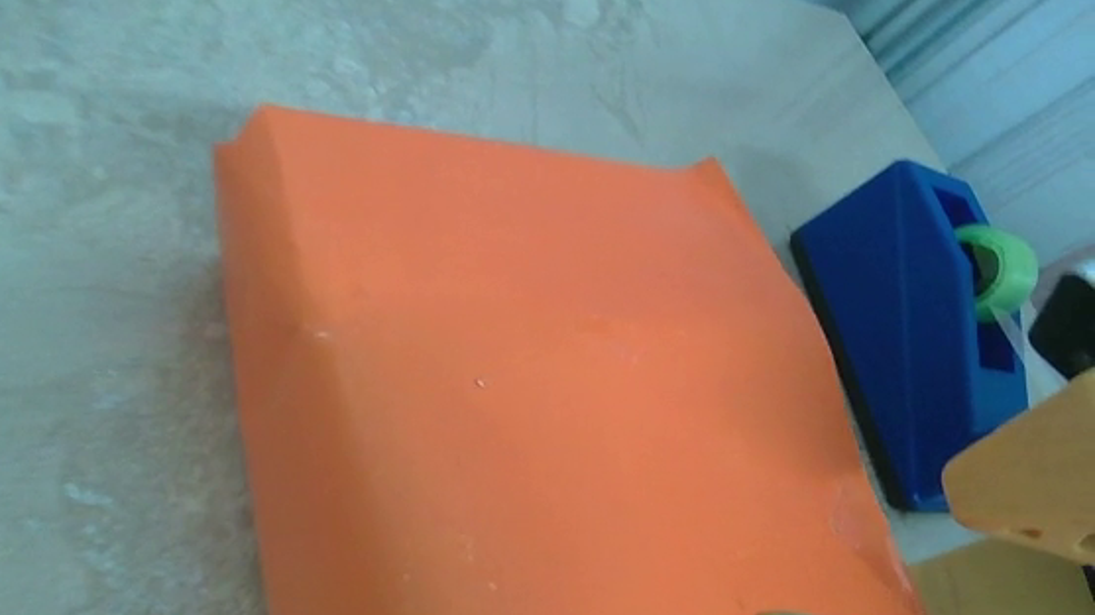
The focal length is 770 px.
I want to know how far the orange sheet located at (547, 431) is from the camera. Report lengths in centimeters. Roughly is fine.
Answer: 16 cm
Can you tell how far the green roll is from the camera, in centimeters? Roughly is fine.
Answer: 33 cm
What width must the gripper clear to close on the green roll, in centimeters? Roughly is fine.
Answer: 3 cm
